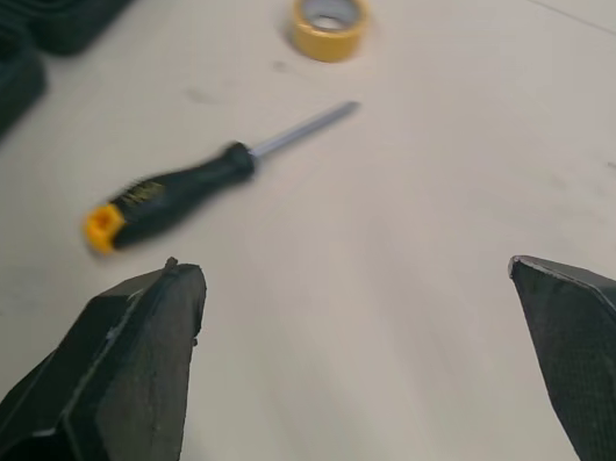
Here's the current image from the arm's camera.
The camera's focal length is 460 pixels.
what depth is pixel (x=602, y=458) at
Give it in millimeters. Roughly 67 mm
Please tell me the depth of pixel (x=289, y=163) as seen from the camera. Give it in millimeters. Roughly 241 mm
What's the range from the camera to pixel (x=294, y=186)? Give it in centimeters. Roughly 23.5 cm
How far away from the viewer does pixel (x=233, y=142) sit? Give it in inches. Roughly 9.7 in
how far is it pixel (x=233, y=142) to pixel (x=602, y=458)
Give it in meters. Roughly 0.214 m
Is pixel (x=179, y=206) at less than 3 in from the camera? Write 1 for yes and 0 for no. 0
